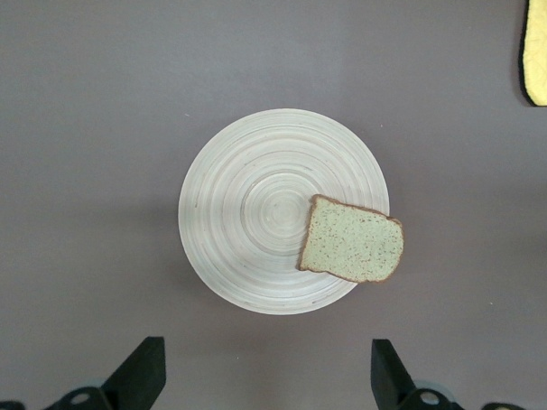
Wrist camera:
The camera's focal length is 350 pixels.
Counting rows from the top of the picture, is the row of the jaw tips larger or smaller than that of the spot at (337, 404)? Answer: smaller
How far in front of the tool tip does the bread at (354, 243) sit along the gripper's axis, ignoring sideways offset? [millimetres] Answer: ~343 millimetres
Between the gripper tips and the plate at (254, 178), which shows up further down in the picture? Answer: the gripper tips
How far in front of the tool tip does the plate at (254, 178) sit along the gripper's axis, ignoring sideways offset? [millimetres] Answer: ~345 millimetres
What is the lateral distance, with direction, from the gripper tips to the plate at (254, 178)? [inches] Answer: left by 1.7 inches
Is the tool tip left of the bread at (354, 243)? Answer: yes
